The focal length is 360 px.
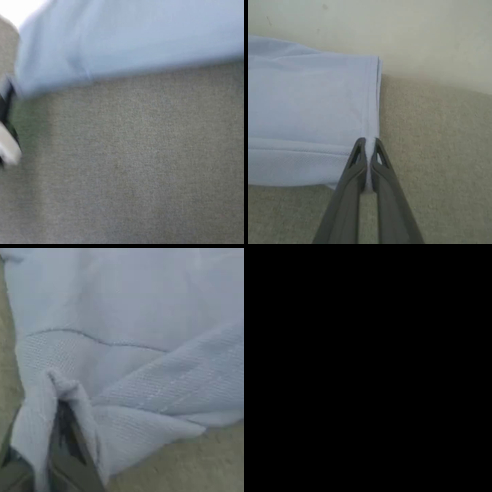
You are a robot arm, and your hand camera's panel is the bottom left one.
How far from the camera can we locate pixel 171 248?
0.713 ft

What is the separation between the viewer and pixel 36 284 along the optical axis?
15.4 cm

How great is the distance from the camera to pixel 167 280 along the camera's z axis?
194 millimetres

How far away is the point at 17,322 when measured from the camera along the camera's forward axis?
14.7cm

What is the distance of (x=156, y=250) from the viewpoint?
210 millimetres

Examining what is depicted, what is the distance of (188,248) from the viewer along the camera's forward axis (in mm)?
223

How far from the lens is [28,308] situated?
0.485 feet

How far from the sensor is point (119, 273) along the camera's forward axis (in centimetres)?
18.3
